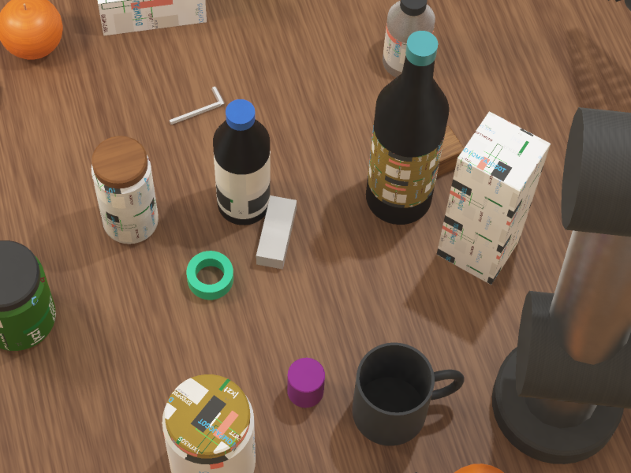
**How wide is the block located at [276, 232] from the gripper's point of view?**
0.03 m

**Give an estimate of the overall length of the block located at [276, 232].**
0.08 m

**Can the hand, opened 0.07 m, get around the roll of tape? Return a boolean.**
true

